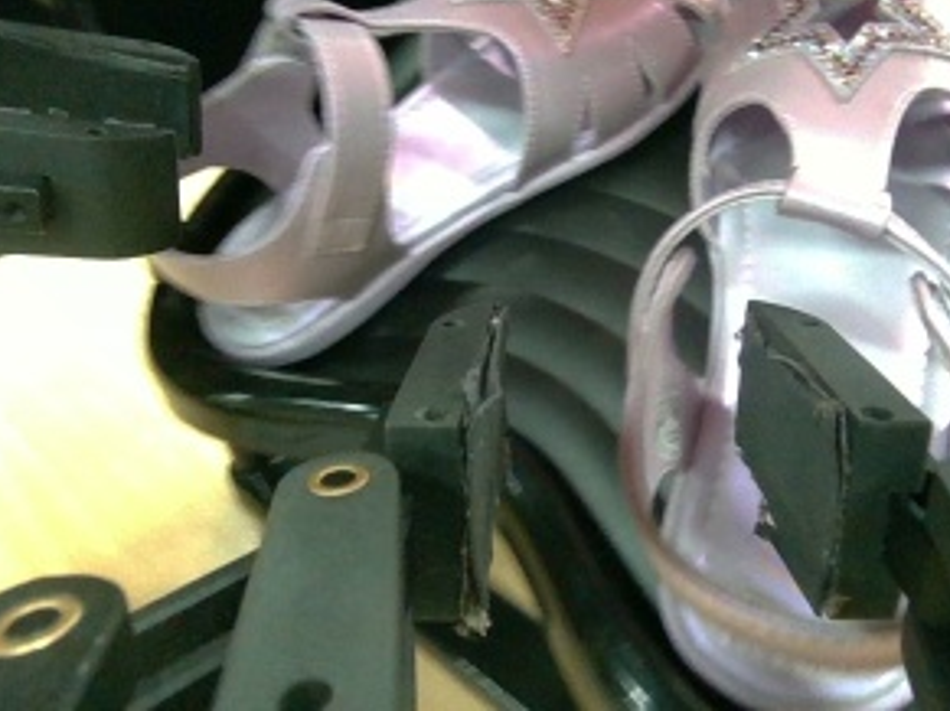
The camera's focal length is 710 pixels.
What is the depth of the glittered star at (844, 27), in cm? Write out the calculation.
True size ≈ 3.6 cm
Opposite edges: (752, 57), (917, 5)
Size in the image = sqrt((917 - 752)^2 + (57 - 5)^2) = 173 px
Distance = focal length * true size / size in the image = 710 * 3.6 / 173 = 14.8 cm
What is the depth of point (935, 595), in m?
0.069
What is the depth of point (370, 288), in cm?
19.6
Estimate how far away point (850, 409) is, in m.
0.074
